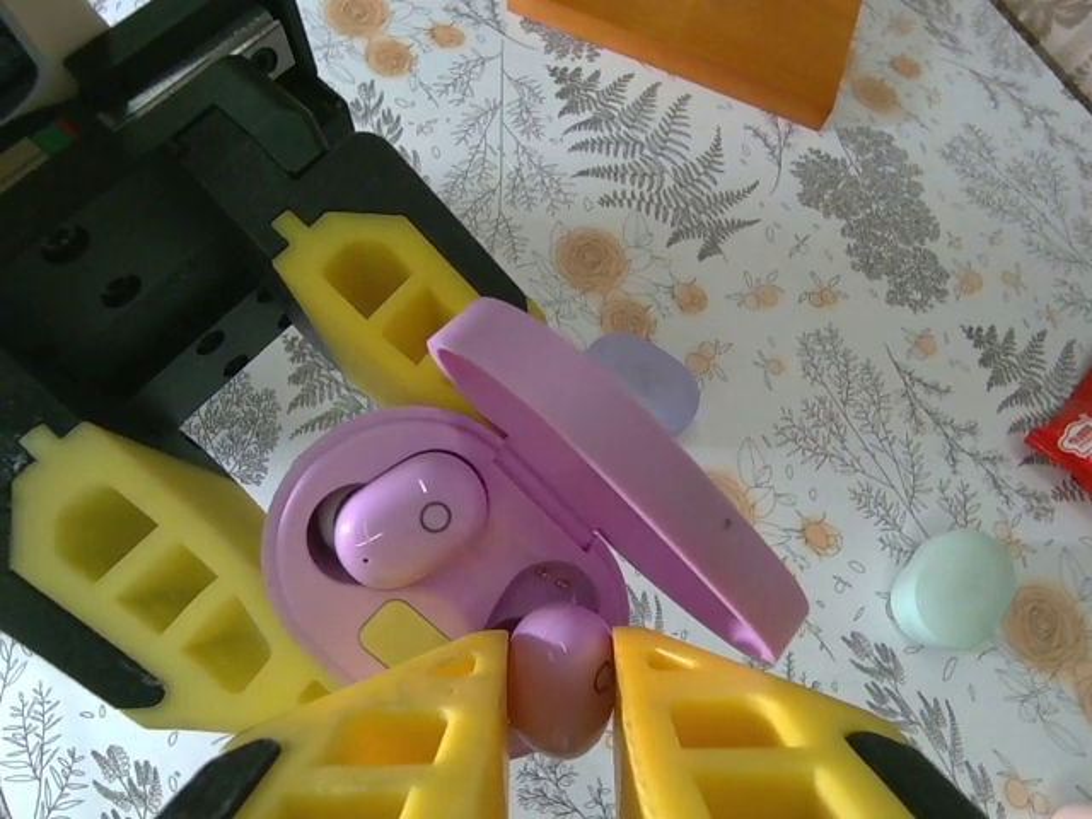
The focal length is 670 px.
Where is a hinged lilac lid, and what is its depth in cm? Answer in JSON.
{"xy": [632, 480], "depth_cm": 6.8}
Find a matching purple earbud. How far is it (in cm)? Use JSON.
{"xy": [412, 514], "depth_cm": 8.7}
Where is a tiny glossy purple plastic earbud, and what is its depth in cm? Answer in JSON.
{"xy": [562, 674], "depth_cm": 8.5}
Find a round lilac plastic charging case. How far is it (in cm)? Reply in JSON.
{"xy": [309, 598], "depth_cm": 9.0}
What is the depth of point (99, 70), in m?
0.093
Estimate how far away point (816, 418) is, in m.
0.346
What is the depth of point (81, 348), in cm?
10.6
